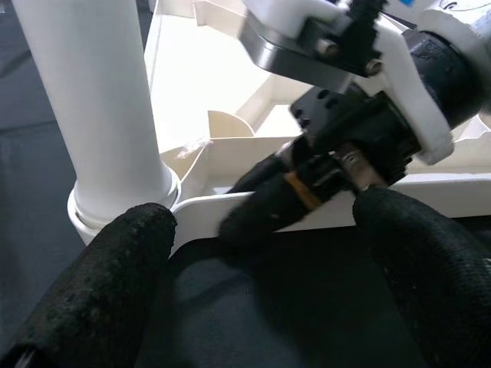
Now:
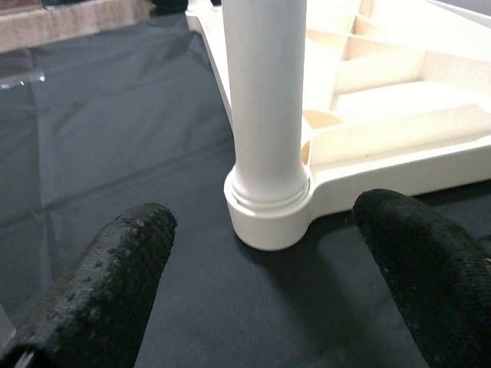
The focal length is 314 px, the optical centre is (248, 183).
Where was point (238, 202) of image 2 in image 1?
moved
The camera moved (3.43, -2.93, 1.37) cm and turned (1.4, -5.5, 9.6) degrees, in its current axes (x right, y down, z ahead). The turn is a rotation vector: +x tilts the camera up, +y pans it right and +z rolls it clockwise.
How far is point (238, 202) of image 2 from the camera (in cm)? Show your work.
In image 1: it moved, so can't triangulate
Depth by eye: about 18.1 cm
